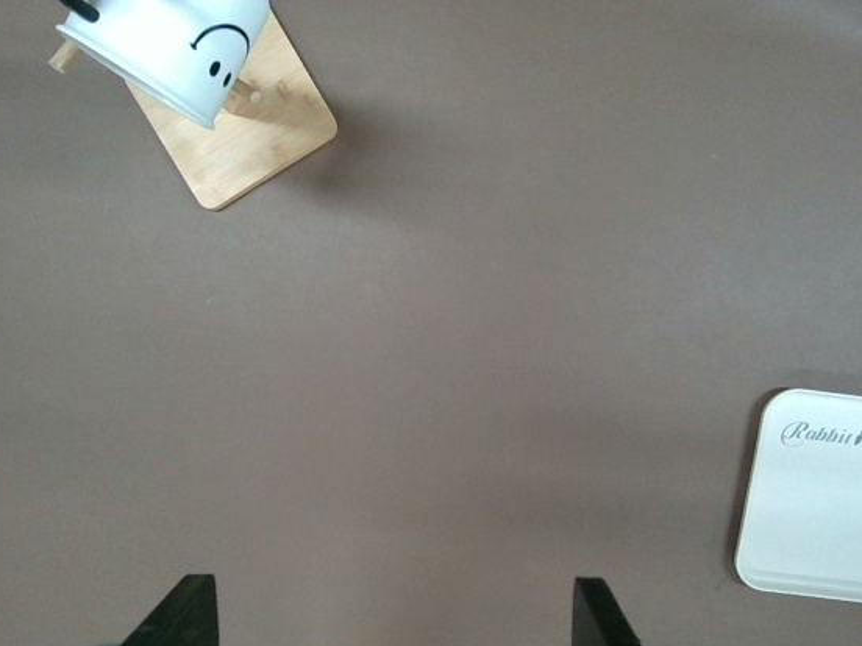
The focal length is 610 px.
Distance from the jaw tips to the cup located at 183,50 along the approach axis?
19.3 cm
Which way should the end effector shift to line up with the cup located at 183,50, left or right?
left
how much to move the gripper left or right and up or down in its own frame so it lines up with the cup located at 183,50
13.0 cm left / 23.1 cm up
